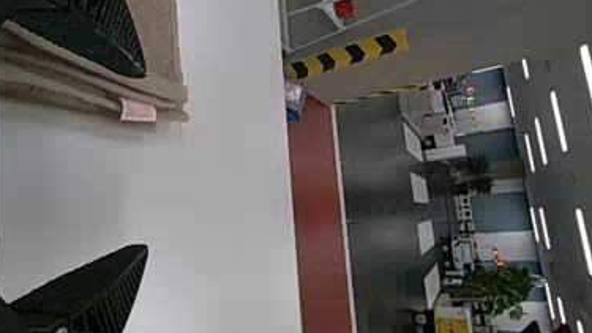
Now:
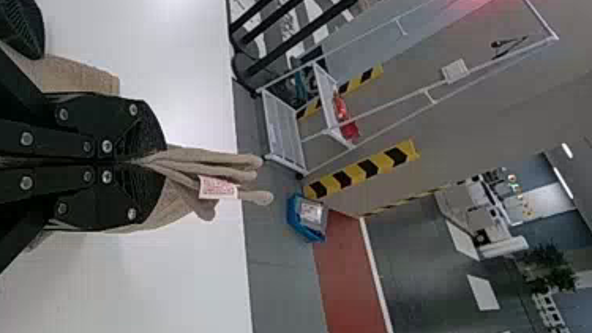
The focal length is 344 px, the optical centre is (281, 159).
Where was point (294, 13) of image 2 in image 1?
out of view
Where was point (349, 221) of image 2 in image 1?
[322, 108]
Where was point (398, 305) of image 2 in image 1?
[352, 192]
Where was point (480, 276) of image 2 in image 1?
[420, 175]
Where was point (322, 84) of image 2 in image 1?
out of view
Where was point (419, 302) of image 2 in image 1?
[368, 189]
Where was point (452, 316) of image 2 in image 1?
[392, 204]
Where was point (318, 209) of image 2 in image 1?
[297, 89]
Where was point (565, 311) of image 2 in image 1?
[476, 210]
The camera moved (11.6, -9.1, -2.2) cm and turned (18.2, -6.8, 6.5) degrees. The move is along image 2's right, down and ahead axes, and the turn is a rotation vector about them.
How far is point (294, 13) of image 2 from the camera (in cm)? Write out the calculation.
In image 1: out of view, so can't triangulate
Estimated depth: about 392.2 cm
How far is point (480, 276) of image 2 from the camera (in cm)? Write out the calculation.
In image 1: (420, 175)
Lens distortion: small
Corrected for the turn = (420, 175) rotated by (-18.2, 6.8, -6.5) degrees = (489, 273)
Parallax in x = 489 - 480 = 9 px, too small to triangulate
Estimated depth: about 633.1 cm
